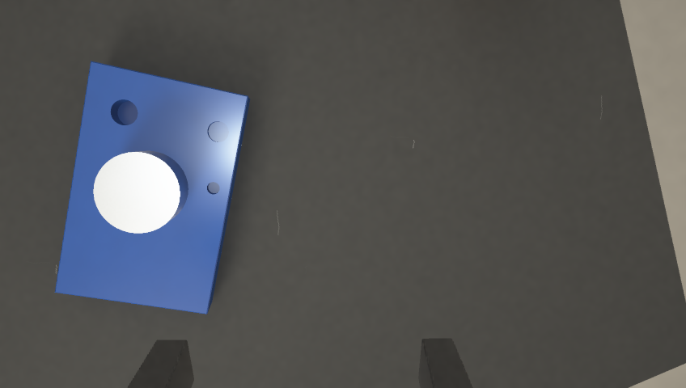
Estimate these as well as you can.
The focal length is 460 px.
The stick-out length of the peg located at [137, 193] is 0.8 inches.
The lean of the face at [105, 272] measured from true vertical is 90 degrees.
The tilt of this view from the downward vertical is 11 degrees.
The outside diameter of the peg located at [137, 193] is 1.5 inches.
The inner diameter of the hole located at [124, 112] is 0.5 inches.
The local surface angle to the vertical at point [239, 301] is 90 degrees.
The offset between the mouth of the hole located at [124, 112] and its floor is 0.4 inches.
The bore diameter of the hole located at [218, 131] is 0.4 inches.
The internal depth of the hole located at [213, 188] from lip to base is 0.2 inches.
